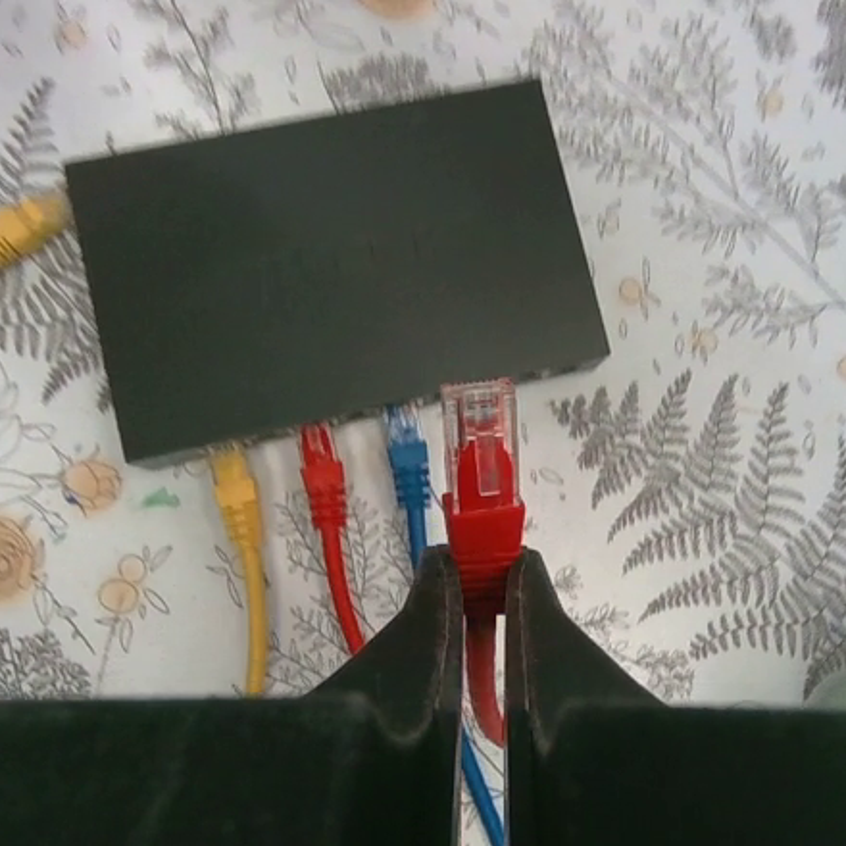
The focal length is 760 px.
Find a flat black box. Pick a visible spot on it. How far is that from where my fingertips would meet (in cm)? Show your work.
Where the fingertips would meet: pixel (489, 567), depth: about 14.9 cm
Flat black box: pixel (333, 250), depth: about 24.3 cm
Ahead = object depth - fingertip depth = 24.3 - 14.9 = 9.4 cm
Right of the fingertips: about -5.1 cm
Down from the fingertips: about -9.0 cm
Distance = sqrt(ahead^2 + right^2 + down^2) = sqrt(9.4^2 + (-5.1)^2 + (-9.0)^2) = 14.0 cm
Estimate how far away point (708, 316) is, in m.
0.280
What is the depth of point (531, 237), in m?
0.249
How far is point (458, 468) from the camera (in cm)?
12.8
